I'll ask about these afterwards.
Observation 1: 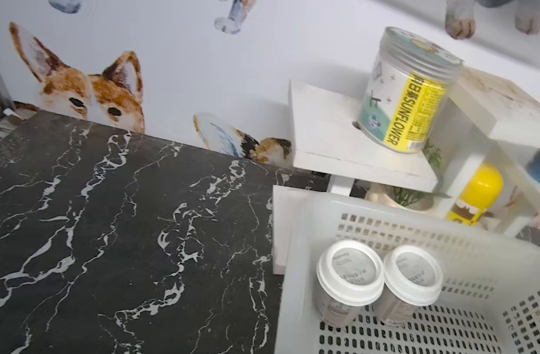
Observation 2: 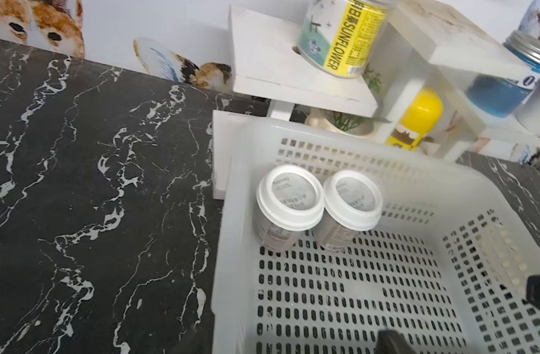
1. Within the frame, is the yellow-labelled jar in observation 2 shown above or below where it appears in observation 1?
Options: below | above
above
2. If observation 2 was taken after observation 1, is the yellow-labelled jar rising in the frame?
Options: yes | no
yes
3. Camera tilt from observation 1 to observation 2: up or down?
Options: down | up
down
